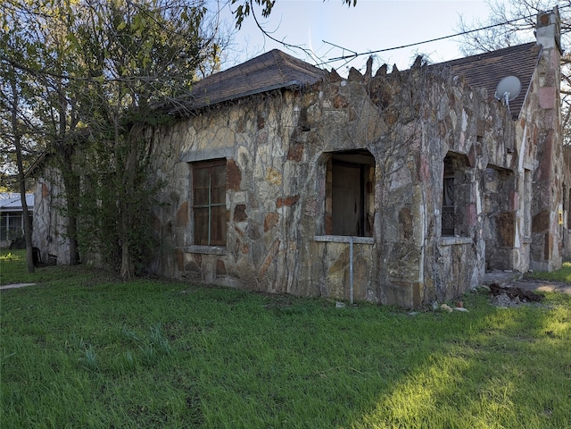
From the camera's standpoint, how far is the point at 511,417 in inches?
109

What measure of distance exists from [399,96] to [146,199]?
5.04 m

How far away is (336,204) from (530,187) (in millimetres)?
5018

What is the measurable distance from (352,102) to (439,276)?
2762 mm

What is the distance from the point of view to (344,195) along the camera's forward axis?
30.5 ft

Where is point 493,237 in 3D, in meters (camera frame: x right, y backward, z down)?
(4.47, -9.62, 0.49)

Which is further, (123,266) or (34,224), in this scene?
(34,224)

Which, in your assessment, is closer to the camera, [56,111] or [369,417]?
[369,417]

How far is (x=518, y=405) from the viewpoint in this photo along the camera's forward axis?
294cm

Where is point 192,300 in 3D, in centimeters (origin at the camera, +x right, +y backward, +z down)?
(-135, -650, 125)

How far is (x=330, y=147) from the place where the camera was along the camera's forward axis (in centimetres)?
667

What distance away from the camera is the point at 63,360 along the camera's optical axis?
12.3 ft

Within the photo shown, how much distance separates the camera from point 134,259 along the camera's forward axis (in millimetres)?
8742

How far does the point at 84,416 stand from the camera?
9.25ft

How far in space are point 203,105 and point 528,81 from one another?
7.21 meters

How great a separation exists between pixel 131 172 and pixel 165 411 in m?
6.24

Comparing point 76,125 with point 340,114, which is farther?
point 76,125

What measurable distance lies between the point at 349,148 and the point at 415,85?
1233 mm

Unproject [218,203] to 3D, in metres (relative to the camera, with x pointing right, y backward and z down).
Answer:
(-1.24, -8.26, -0.21)

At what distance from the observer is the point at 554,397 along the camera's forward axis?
3053mm

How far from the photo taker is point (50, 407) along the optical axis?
2.93m

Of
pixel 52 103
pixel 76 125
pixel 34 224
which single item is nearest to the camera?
pixel 52 103

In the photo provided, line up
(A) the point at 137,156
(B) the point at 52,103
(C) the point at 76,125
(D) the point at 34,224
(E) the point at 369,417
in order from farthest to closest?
(D) the point at 34,224 → (C) the point at 76,125 → (A) the point at 137,156 → (B) the point at 52,103 → (E) the point at 369,417
